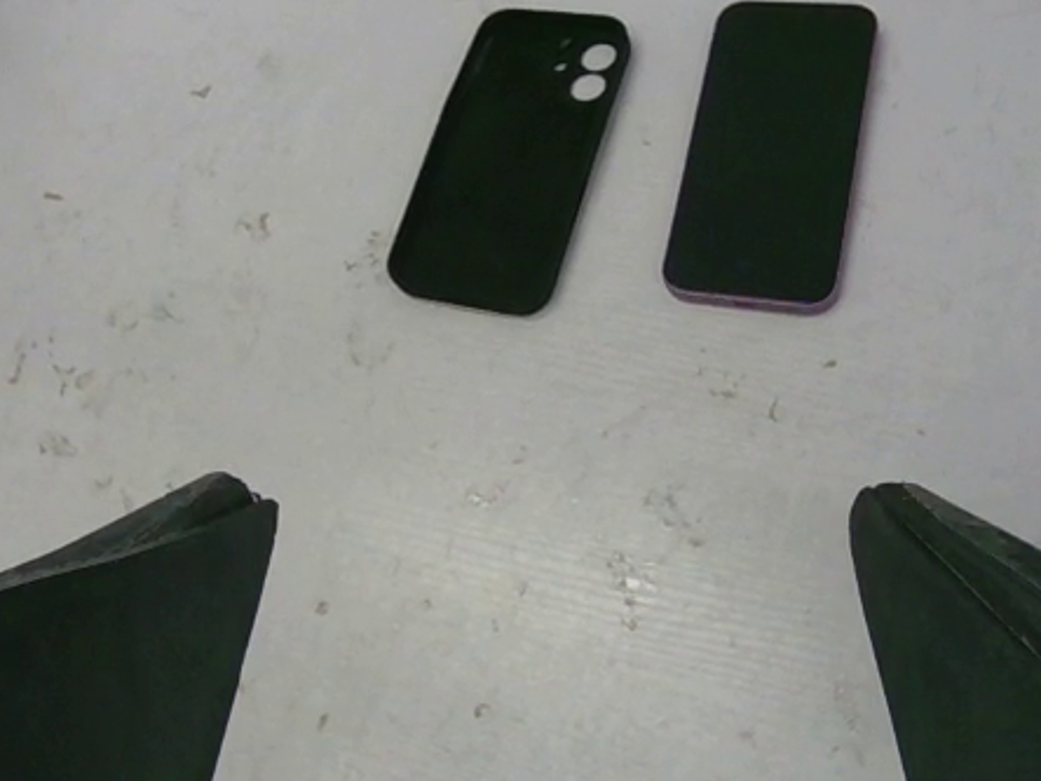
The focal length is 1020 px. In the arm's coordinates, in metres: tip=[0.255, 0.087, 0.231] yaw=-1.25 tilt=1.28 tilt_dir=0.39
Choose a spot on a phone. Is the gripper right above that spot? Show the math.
Phone: pixel (772, 148)
Spot straight below the gripper: (714, 675)
Offset right in the picture ≈ 0.036 m
Offset up in the picture ≈ 0.212 m
Picture right, in the arm's axes = (cos(yaw), sin(yaw)) = (cos(-1.25), sin(-1.25)) = (0.315, -0.949)
Picture up, in the arm's axes = (-sin(yaw), cos(yaw)) = (0.949, 0.315)
Move = offset right × picture right + offset up × picture up = 0.036 × (0.315, -0.949) + 0.212 × (0.949, 0.315) = (0.213, 0.033) m
Goal = tip + move = (0.255, 0.087) + (0.213, 0.033) = (0.468, 0.120) m
Distance to move = √(0.213² + 0.033²) = 0.216 m
Lined up (within 0.02 m)? 0.216 ≥ 0.02, so no
